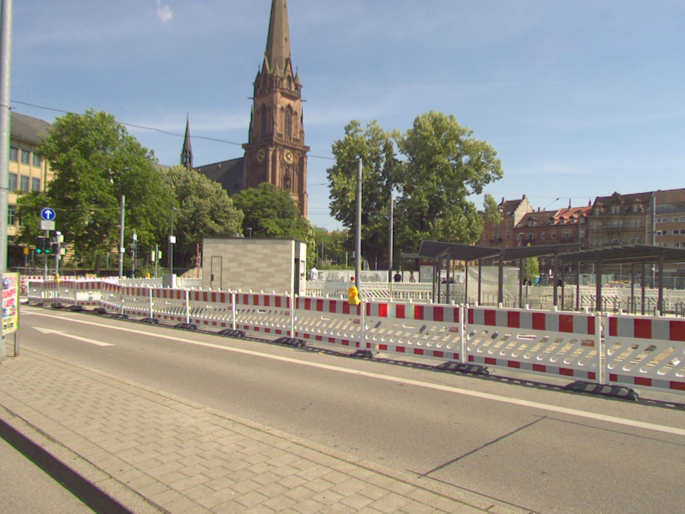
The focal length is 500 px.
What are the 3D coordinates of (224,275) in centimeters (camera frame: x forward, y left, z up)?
(2013, 468, -72)

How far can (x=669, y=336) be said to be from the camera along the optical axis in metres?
6.33

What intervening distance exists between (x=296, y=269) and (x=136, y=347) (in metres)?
11.7

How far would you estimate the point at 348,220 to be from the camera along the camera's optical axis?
198 ft

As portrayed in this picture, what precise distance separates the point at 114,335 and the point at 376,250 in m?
52.8

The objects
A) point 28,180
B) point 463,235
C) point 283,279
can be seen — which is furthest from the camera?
point 28,180

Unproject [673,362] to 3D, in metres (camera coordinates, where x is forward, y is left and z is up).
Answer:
(9.08, -6.07, -1.88)

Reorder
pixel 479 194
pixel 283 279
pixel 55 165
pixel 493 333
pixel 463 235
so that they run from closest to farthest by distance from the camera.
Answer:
pixel 493 333, pixel 283 279, pixel 463 235, pixel 479 194, pixel 55 165

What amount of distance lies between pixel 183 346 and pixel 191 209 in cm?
6057

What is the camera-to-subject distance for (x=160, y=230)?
63.4 meters

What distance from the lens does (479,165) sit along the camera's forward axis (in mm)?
56191

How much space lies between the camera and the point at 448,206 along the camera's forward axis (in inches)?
2307

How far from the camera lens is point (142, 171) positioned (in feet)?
201

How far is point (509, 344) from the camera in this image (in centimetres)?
1113

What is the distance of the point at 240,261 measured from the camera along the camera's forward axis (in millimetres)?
20064

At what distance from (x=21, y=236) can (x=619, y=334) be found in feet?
228

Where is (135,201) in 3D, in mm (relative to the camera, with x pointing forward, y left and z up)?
(64323, 26229, 6878)

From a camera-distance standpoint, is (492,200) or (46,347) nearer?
(46,347)

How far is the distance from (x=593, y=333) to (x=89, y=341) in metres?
9.56

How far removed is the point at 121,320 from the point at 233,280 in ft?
15.3

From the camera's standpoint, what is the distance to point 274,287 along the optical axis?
19.8m

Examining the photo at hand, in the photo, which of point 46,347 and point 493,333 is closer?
point 46,347

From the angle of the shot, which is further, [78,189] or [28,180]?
[28,180]
